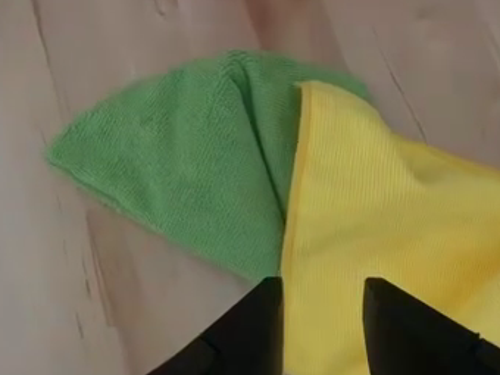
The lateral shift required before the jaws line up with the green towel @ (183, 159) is 7.1 cm left.
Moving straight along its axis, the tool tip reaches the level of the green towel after 16.8 cm.
